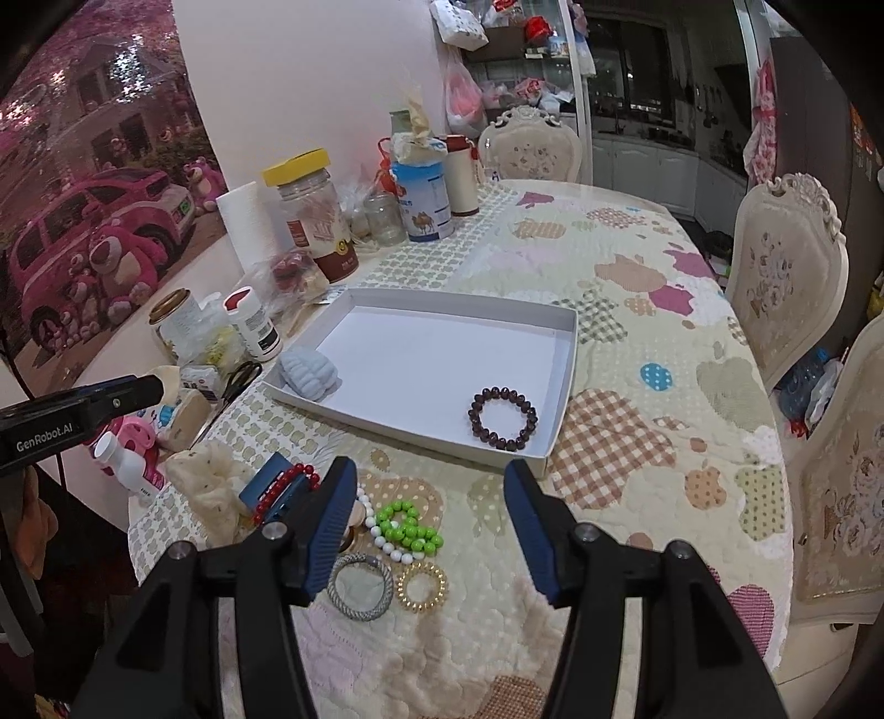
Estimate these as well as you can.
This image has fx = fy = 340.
### After a horizontal flip (left swapped with right), which half of the image would the paper roll be in, right or left?
right

### Using top-left origin pixel coordinates, which of the pale blue scrunchie or the paper roll has the minimum vertical coordinate?
the paper roll

### Should the camera swing left or right to bring the paper roll toward the centre of the view?
left

